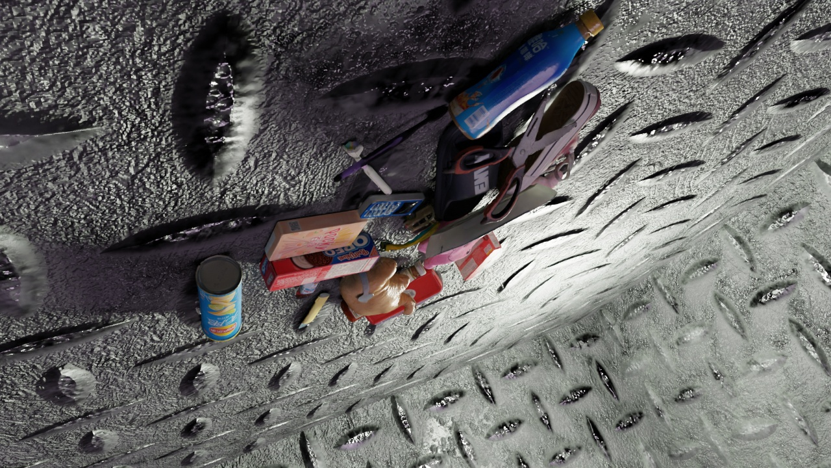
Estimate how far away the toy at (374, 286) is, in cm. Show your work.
Edges: (340, 279), (414, 279)
Real span parallel to the image plane ≈ 15.7 cm
Span in pixels = 414 - 340 = 74 px
Focal length ≈ 600 px
Distance from the camera = focal length · real span / span in pixels = 600 · 15.7 / 74 = 127.3 cm
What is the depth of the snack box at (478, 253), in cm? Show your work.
Edges: (460, 273), (498, 240)
Real span parallel to the image plane ≈ 11.4 cm
Span in pixels = √((498 - 460)² + (273 - 240)²) = 50 px
Distance from the camera = focal length · real span / span in pixels = 600 · 11.4 / 50 = 136.8 cm
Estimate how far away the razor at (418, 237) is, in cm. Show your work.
Edges: (380, 248), (438, 228)
Real span parallel to the image plane ≈ 11.9 cm
Span in pixels = √((438 - 380)² + (248 - 228)²) = 61 px
Distance from the camera = focal length · real span / span in pixels = 600 · 11.9 / 61 = 117.0 cm
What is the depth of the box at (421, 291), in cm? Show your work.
Edges: (371, 324), (439, 273)
Real span parallel to the image plane ≈ 20.4 cm
Span in pixels = √((439 - 371)² + (324 - 273)²) = 85 px
Distance from the camera = focal length · real span / span in pixels = 600 · 20.4 / 85 = 144.0 cm
